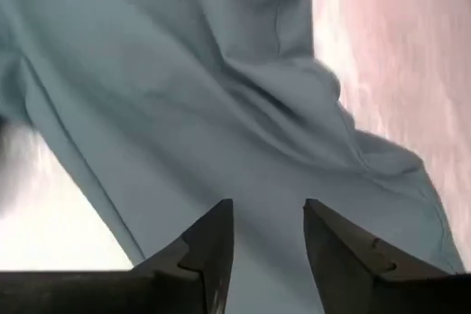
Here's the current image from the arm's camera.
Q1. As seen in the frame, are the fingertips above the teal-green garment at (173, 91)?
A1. No

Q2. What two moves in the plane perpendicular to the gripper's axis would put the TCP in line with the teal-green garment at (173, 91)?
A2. 6 centimetres to the left, 3 centimetres up

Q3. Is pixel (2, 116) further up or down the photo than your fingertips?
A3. Up

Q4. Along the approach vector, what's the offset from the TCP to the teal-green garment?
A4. Approximately 14 centimetres

